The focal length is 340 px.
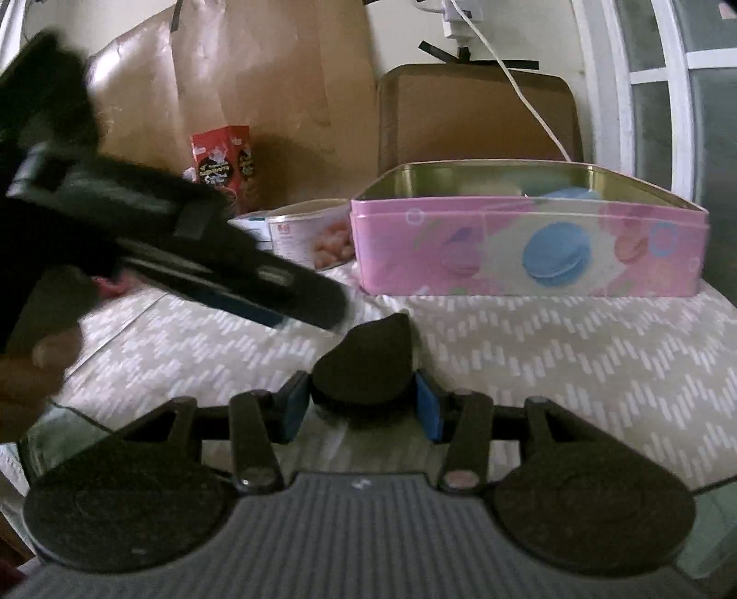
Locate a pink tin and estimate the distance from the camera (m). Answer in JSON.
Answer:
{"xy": [530, 249], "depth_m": 0.202}

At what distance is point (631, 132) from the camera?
0.405m

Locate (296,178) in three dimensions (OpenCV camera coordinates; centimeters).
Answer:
(-12.0, -21.3, 61.0)

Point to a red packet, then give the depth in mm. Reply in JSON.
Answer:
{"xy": [221, 161], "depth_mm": 505}

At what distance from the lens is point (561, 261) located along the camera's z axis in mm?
199

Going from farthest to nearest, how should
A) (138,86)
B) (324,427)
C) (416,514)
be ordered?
1. (138,86)
2. (324,427)
3. (416,514)

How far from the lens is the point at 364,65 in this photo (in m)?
0.502

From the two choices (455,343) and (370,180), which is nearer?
(455,343)

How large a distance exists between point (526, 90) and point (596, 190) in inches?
8.38

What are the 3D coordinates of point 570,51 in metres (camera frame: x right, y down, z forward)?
(0.396, -0.453, 0.428)

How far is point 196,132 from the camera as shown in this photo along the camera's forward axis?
0.591 m

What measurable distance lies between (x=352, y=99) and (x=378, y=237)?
1.404 ft

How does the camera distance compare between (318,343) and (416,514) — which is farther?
(318,343)

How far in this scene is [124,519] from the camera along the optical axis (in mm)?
36

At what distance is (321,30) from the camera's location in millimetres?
478

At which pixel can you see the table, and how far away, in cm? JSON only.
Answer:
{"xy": [576, 364], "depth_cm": 14.9}

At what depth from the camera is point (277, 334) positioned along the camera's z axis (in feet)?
0.704

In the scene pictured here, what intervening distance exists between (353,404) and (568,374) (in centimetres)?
11.0

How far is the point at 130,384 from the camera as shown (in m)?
0.178

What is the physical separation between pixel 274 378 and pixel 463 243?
14.3cm
